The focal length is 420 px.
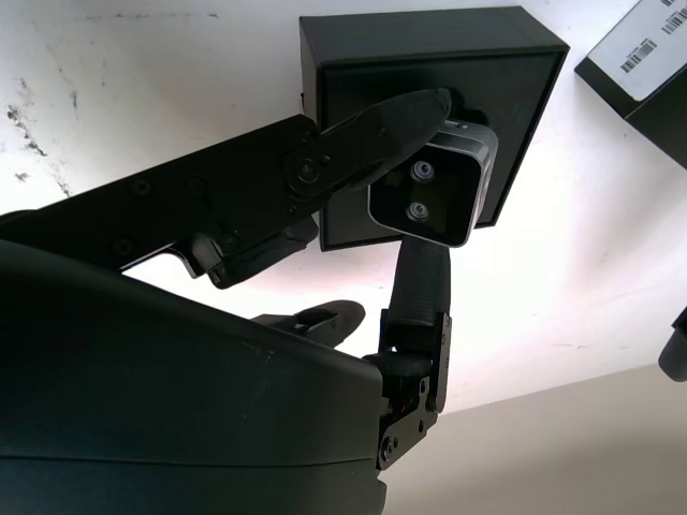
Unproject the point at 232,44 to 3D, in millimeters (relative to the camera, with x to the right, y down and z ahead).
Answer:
(-43, -77, 151)

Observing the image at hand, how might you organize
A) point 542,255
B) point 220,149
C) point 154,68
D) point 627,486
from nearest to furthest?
1. point 220,149
2. point 154,68
3. point 542,255
4. point 627,486

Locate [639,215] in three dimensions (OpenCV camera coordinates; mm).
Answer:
(216, -33, 315)

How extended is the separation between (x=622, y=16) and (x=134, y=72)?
198mm

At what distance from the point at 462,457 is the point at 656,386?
1.718 ft

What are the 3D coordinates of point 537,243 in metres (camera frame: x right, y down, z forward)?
(0.137, -0.011, 0.313)

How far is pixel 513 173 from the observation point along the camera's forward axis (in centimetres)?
18.2

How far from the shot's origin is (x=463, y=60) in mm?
135

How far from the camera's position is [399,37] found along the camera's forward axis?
0.464 ft

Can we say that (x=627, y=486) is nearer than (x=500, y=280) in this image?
No

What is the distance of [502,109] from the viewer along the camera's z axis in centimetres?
15.3

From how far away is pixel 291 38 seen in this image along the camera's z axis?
154 millimetres

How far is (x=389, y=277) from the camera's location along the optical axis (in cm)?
30.3

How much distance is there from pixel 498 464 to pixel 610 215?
807 mm

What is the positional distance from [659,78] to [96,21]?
0.672 ft

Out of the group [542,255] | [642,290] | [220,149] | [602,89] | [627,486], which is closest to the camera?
[220,149]

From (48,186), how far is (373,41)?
150 millimetres

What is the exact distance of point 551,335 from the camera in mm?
491

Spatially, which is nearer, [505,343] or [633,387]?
[505,343]

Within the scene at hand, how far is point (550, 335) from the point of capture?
49.1 centimetres

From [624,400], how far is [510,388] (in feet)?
1.836

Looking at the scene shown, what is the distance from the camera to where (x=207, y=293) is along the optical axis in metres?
0.258

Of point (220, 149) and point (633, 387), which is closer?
point (220, 149)
